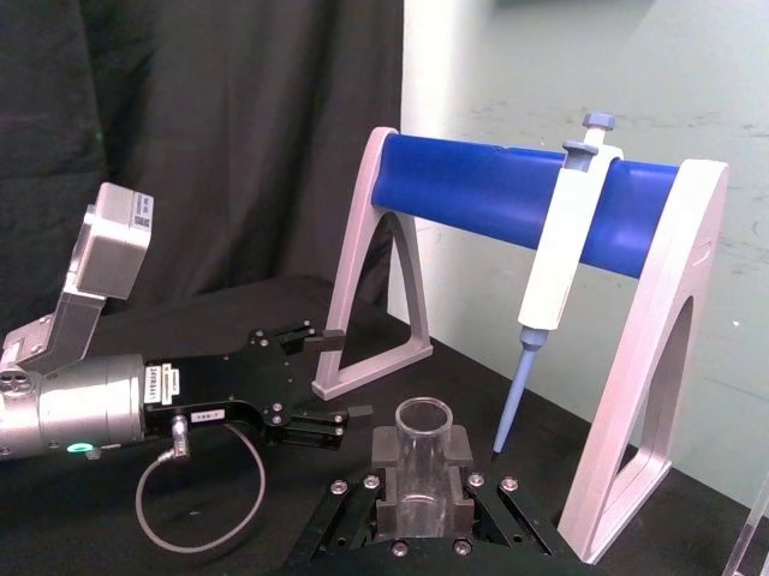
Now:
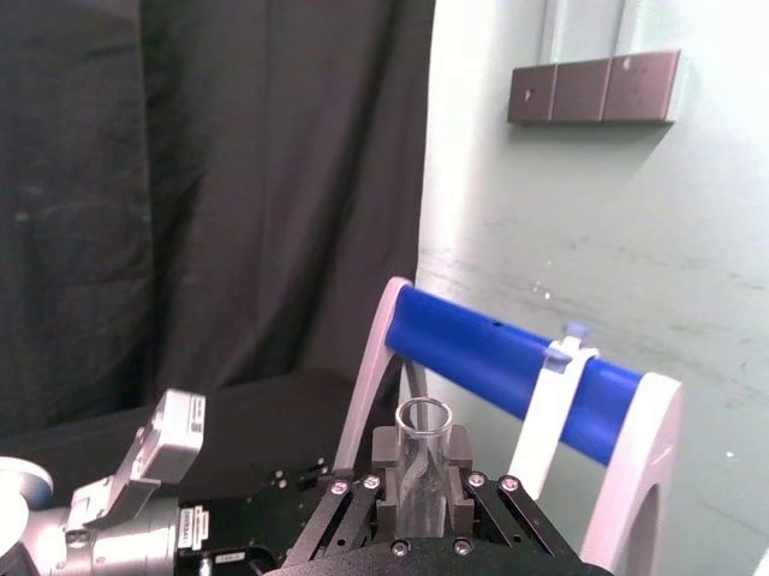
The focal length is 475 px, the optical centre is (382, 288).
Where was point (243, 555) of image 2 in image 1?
[222, 413]
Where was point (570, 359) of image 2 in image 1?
[595, 151]
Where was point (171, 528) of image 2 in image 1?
[133, 380]
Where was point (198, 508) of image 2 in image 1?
[166, 365]
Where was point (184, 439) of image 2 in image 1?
[125, 233]
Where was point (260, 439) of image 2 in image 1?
[241, 338]
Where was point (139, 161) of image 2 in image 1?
[74, 26]
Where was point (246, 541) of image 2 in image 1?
[225, 397]
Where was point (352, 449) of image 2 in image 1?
[341, 326]
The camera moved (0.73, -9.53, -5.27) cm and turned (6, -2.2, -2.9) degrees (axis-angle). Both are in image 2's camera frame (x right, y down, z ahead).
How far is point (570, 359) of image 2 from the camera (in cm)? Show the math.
Match in image 1: (595, 151)
Lens distortion: small
With the camera's turn undone = (595, 151) rotated by (-6, 2.2, 2.9) degrees = (617, 213)
Parallax in y = 213 - 359 = -146 px
Pixels from centre = 213 - 288 = -75 px
Depth = (focal length * move down - pixels from centre * move ahead) / parallax = (475 * (-9.53) - (-75) * (-5.27)) / (-146) = (-4526.75 - 395.25) / (-146) = -4922 / (-146) = 33.7 cm
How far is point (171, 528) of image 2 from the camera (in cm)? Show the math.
Match in image 1: (133, 380)
Lens distortion: small
With the camera's turn undone = (133, 380) rotated by (-6, 2.2, 2.9) degrees = (144, 418)
Parallax in y = 418 - 528 = -110 px
Pixels from centre = 418 - 288 = 130 px
Depth = (focal length * move down - pixels from centre * move ahead) / parallax = (475 * (-9.53) - 130 * (-5.27)) / (-110) = (-4526.75 - (-685.1)) / (-110) = -3841.65 / (-110) = 34.9 cm
